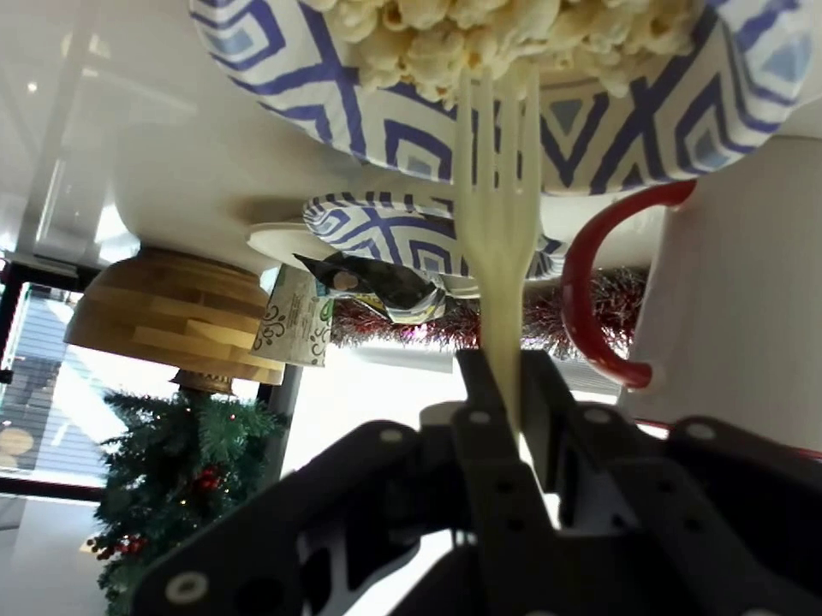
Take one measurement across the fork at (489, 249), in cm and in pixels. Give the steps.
Actual size ≈ 2.0 cm
Endpoints: (462, 250), (535, 248)
Apparent size = √((535 − 462)² + (250 − 248)²) = 73 px
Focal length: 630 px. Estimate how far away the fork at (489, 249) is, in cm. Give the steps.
Depth = focal length × actual size / apparent size = 630 × 2.0 / 73 = 17.3 cm
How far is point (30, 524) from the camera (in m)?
4.314
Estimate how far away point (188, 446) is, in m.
1.363
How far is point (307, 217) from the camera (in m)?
0.341
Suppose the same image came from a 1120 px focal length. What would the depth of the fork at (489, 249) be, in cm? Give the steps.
Depth = focal length × actual size / apparent size = 1120 × 2.0 / 73 = 30.7 cm
